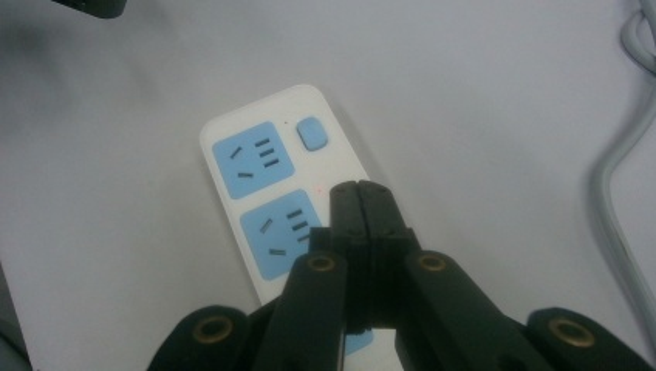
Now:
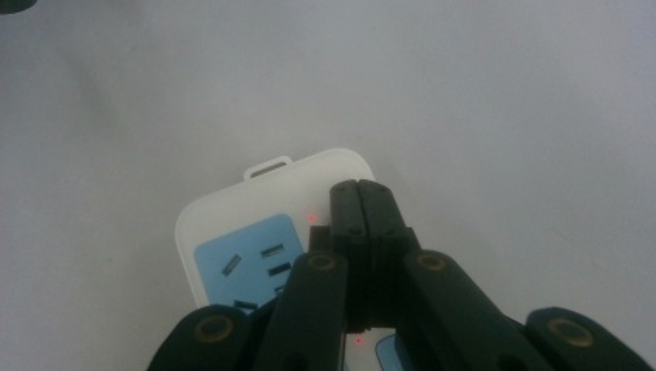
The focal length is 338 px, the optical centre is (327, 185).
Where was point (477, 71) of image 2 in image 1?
[395, 52]
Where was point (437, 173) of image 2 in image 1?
[374, 113]
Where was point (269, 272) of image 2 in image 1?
[261, 156]
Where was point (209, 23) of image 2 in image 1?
[220, 38]
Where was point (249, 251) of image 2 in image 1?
[248, 144]
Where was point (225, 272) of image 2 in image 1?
[231, 157]
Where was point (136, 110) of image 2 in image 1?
[172, 90]
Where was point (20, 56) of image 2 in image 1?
[99, 65]
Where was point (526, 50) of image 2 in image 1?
[427, 37]
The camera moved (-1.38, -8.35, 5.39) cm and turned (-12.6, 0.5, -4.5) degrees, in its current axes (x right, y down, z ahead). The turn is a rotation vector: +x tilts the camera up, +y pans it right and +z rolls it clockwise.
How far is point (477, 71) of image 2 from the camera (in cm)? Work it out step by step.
Match in image 1: (395, 52)
Lens distortion: small
Corrected for the turn = (395, 52) rotated by (12.6, -0.5, 4.5) degrees = (415, -36)
Disparity in y = -36 - 71 = -107 px
Pixels from centre = -36 - 185 = -221 px
Depth = (focal length * move down - pixels from centre * move ahead) / disparity = (338 * (-8.35) - (-221) * 5.39) / (-107) = (-2822.3 - (-1191.19)) / (-107) = -1631.11 / (-107) = 15.2 cm
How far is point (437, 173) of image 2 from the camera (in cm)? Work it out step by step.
Match in image 1: (374, 113)
Lens distortion: small
Corrected for the turn = (374, 113) rotated by (12.6, -0.5, 4.5) degrees = (383, 35)
Disparity in y = 35 - 173 = -138 px
Pixels from centre = 35 - 185 = -150 px
Depth = (focal length * move down - pixels from centre * move ahead) / disparity = (338 * (-8.35) - (-150) * 5.39) / (-138) = (-2822.3 - (-808.5)) / (-138) = -2013.8 / (-138) = 14.6 cm
